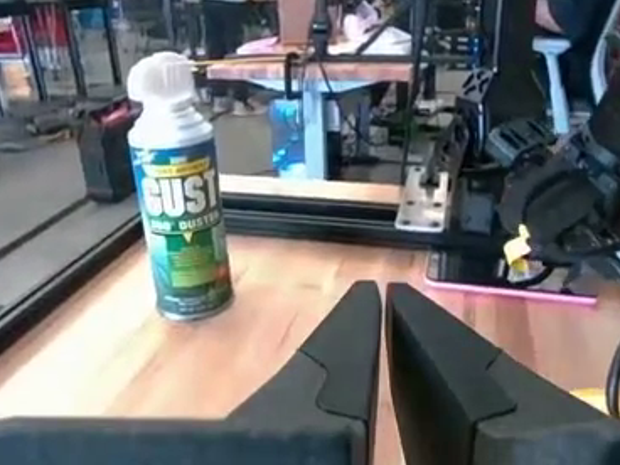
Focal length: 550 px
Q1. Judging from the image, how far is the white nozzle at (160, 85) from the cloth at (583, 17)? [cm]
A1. 204.0

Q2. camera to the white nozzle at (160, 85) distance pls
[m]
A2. 0.398

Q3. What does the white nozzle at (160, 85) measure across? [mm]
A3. 47

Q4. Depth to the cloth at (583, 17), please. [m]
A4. 2.018

